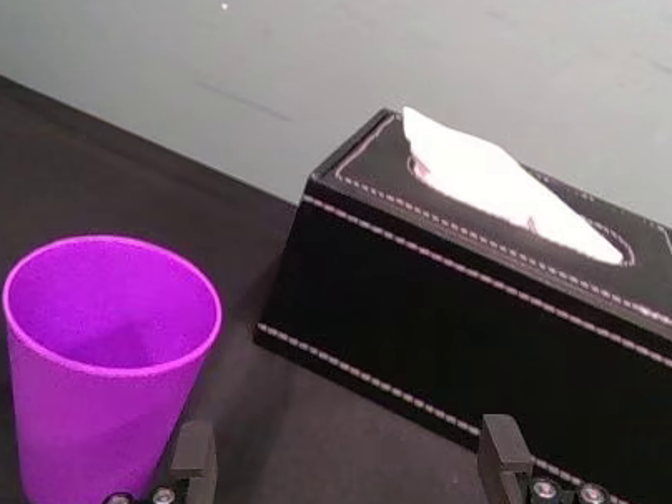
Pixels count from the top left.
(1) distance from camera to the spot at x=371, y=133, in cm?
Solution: about 33.7 cm
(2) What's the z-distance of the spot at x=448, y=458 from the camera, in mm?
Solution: about 301 mm
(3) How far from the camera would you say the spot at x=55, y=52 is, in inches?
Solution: about 29.7 in
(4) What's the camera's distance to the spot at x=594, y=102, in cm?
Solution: about 60.8 cm
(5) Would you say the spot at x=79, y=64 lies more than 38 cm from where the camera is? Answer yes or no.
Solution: yes
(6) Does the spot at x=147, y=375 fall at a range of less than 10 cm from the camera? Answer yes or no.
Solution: no
